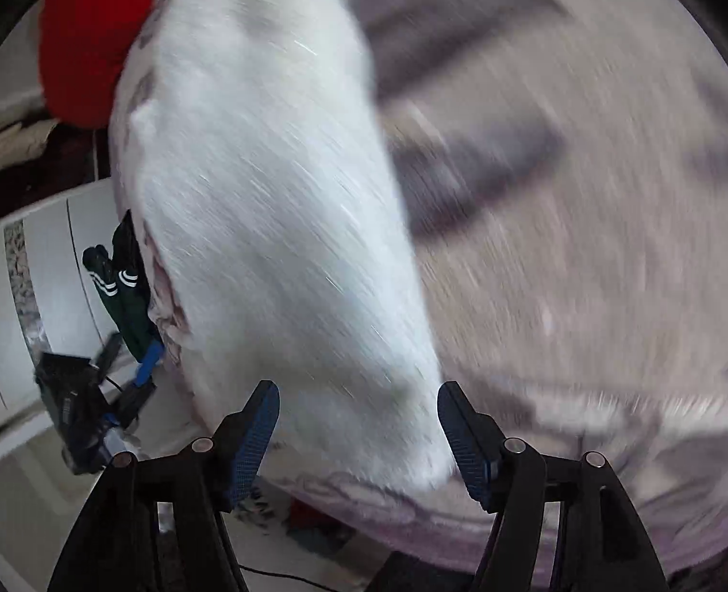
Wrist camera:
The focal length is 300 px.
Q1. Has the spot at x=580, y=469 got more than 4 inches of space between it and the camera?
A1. nope

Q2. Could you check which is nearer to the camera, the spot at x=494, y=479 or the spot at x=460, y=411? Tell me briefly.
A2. The spot at x=494, y=479, by the look of it.

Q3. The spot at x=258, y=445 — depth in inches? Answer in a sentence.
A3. The depth is 3.3 inches.

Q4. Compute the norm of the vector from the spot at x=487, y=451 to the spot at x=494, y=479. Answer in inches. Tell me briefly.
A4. About 0.3 inches apart.

